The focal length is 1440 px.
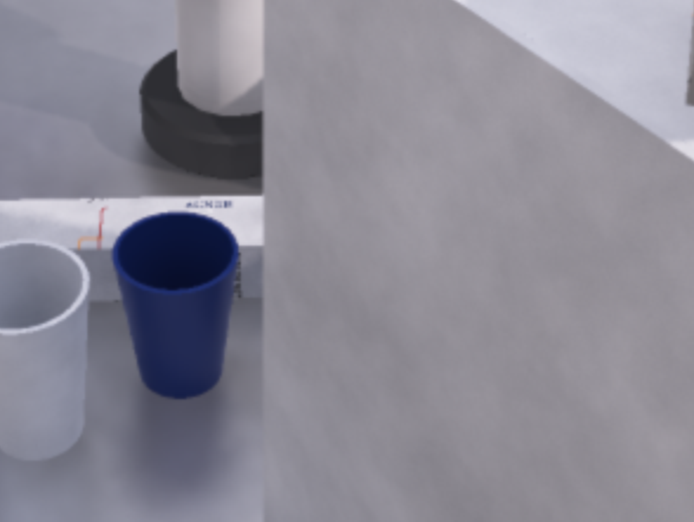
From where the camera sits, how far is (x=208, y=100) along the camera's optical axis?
0.954 m

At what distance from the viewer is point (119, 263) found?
2.495 ft

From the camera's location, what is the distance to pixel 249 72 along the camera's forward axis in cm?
93.7

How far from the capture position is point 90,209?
86.6 centimetres

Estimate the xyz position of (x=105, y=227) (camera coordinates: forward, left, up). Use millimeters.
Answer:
(853, 144, 19)

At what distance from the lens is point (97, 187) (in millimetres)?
951

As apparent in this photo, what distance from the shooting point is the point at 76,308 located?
711 millimetres

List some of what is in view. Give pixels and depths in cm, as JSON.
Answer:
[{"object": "cup", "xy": [178, 320], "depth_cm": 75.9}]

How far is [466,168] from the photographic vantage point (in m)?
0.447

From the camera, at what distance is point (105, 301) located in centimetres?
86.7

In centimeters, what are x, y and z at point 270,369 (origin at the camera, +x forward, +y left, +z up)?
(63.0, 3.3, -4.7)
